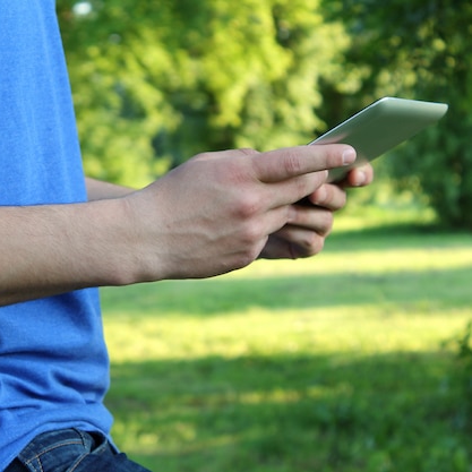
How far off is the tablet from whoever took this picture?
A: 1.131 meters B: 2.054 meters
A

